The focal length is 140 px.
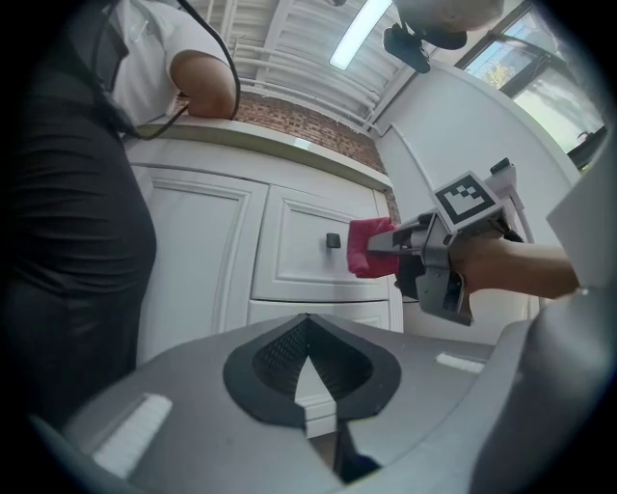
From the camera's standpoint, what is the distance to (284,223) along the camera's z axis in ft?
0.869

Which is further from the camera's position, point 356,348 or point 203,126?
point 203,126

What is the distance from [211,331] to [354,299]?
249 millimetres

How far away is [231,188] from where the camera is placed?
24.7cm

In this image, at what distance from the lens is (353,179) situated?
377mm

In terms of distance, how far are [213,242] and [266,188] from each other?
0.470 feet

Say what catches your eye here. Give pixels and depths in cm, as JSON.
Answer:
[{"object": "cloth", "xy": [358, 235], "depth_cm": 24.7}]

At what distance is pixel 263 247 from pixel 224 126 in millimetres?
280

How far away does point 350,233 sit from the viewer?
0.257 meters

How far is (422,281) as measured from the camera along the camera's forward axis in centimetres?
14.2

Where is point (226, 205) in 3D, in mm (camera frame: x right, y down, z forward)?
(-148, -71, 235)

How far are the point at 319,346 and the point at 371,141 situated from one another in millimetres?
2448

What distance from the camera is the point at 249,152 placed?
0.286m

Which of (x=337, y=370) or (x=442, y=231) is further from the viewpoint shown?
(x=442, y=231)

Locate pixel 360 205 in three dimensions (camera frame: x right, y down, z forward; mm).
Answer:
(132, -102, 358)

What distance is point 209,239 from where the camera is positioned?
0.689 ft

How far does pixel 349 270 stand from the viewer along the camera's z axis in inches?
9.38

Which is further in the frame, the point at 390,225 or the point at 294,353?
the point at 390,225
